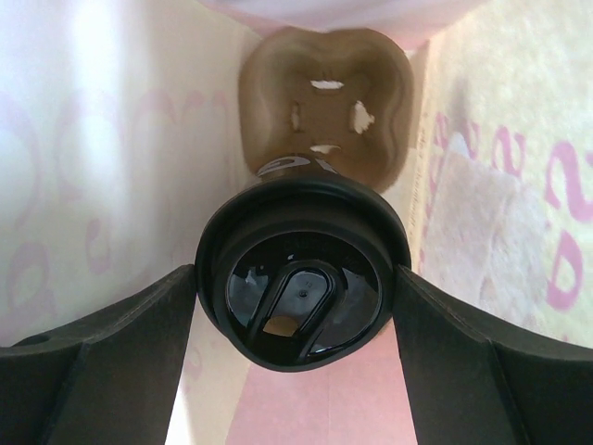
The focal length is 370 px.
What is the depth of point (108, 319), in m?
0.088
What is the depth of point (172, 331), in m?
0.118
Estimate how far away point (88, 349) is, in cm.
7.1
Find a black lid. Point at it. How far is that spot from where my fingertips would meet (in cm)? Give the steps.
Where the fingertips would meet: pixel (293, 273), depth ≈ 14.9 cm
Black lid: pixel (297, 257), depth ≈ 13.2 cm
Forward = object depth - fingertip depth = 13.2 - 14.9 = -1.7 cm
Right of the fingertips ≈ 0.2 cm
Down from the fingertips ≈ -0.8 cm
Straight-line distance = √(forward² + right² + down²) = √((-1.7)² + 0.2² + (-0.8)²) = 1.9 cm
